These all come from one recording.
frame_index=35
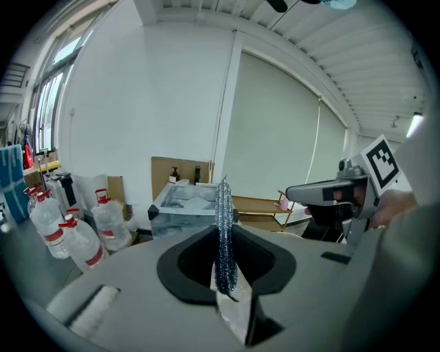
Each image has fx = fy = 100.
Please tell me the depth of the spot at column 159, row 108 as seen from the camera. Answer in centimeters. ~77.3 centimetres.
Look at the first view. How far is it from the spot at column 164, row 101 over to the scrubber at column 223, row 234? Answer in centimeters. ~112.8 centimetres.
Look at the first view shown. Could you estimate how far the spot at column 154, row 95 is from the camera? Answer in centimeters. ~72.7 centimetres.
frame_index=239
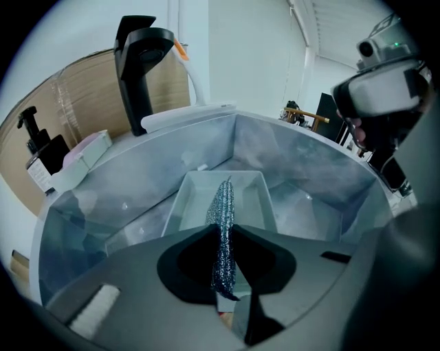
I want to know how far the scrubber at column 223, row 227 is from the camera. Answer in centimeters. ~10.0 centimetres.
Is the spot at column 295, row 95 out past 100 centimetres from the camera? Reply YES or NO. YES.
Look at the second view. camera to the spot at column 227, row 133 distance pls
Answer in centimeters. ~25.0 centimetres.
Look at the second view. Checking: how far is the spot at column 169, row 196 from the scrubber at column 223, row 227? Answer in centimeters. ~16.3 centimetres.
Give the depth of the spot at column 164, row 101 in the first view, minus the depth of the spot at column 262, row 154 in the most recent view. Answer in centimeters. 51.8 centimetres.
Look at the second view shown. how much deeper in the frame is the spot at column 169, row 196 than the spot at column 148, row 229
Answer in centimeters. ~5.6 centimetres.
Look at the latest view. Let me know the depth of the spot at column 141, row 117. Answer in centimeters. ~13.3 centimetres.
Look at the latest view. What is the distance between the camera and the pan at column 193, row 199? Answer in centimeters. ~20.9 centimetres.
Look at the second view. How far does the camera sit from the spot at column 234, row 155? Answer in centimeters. ~32.2 centimetres.
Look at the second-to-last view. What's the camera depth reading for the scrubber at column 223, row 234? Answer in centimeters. ~10.3 centimetres.
